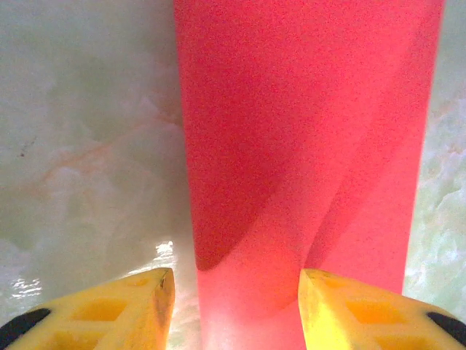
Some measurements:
For alignment with the red sheet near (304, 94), is a rightward move of the end effector required? Return JSON. -> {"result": true}
What is the forward (approach-axis) distance from the jaw tips to the red sheet? In cm, please. Return JSON. -> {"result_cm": 1.7}
To center the gripper's aim on the red sheet, which vertical direction in the camera picture? Return JSON. -> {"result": "up"}
